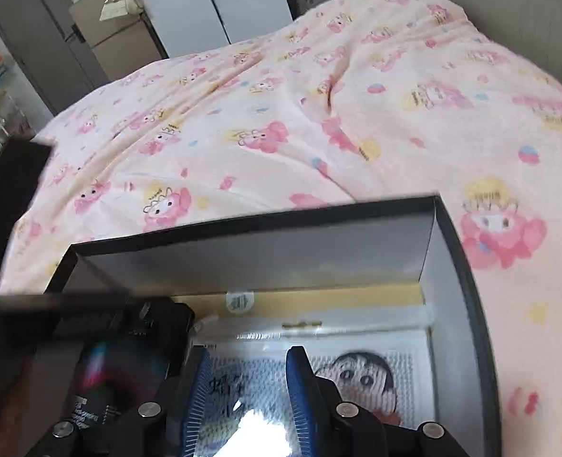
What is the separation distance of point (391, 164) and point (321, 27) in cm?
61.5

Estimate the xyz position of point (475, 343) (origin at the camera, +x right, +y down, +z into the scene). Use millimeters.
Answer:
(89, 46, 104)

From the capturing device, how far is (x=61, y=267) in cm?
20.4

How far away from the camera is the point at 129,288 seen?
253mm

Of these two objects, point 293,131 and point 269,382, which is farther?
point 293,131

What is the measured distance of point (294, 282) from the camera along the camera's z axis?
225 mm

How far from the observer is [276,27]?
4.611 feet

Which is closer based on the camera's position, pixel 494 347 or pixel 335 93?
pixel 494 347

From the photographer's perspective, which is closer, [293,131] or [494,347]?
[494,347]

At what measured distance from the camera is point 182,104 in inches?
23.12

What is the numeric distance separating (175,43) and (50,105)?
1.635 meters

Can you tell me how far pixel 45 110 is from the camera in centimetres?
197.8

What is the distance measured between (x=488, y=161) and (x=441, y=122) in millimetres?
84

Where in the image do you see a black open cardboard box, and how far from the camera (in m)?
(466, 294), 0.120 m

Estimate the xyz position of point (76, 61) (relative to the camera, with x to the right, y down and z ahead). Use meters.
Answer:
(-1.621, -1.519, 1.759)

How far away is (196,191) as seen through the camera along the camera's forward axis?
1.173 ft

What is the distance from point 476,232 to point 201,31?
1.770 metres

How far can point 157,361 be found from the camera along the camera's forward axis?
184 mm
